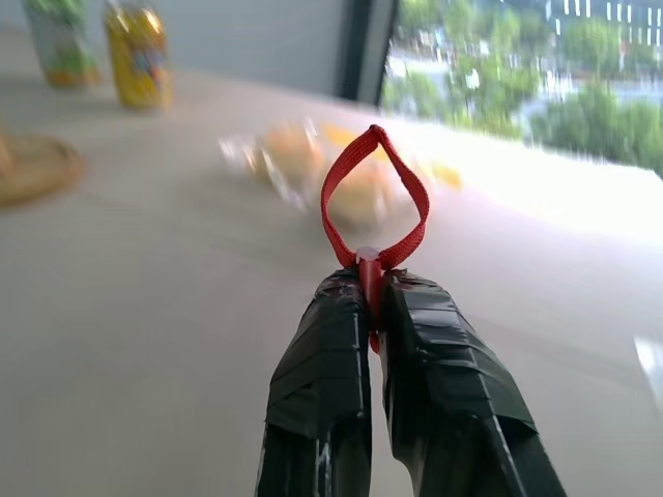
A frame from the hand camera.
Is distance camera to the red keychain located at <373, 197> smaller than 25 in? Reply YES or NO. YES
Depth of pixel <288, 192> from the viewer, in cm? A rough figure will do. 37 cm
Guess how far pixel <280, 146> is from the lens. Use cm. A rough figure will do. 40 cm
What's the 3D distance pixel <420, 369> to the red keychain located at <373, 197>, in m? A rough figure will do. 0.30 m
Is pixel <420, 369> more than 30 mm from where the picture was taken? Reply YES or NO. YES
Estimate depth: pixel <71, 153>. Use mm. 379 mm
